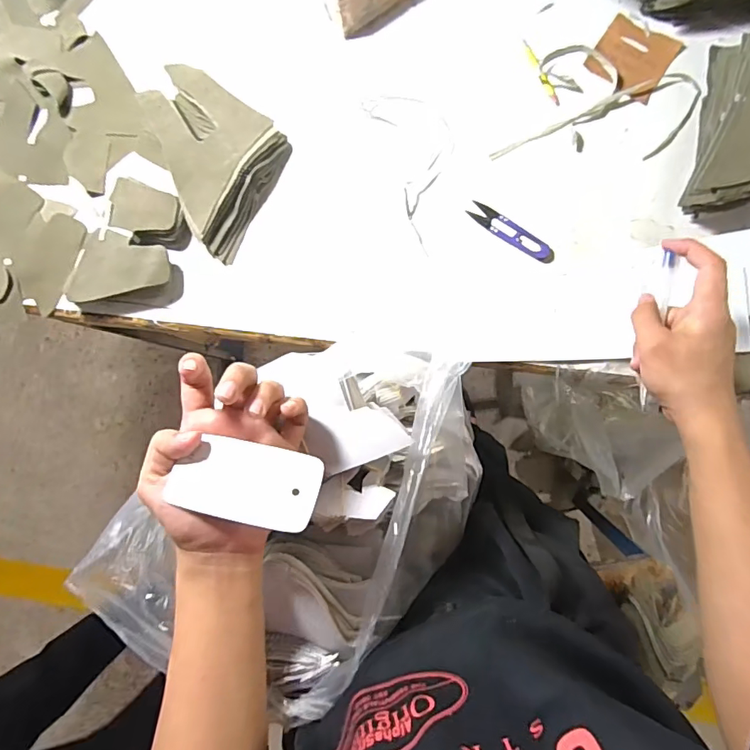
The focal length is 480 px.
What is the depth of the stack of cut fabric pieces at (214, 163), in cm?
56.3
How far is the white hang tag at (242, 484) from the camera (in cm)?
33.0
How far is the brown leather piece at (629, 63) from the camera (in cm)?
53.9
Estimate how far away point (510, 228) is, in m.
0.534
